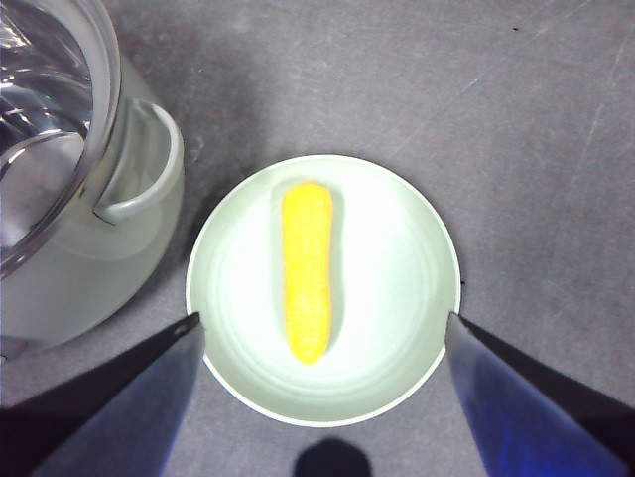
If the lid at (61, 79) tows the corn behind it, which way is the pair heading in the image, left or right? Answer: left
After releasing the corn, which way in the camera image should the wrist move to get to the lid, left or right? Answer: left
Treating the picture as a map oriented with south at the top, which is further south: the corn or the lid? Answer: the lid
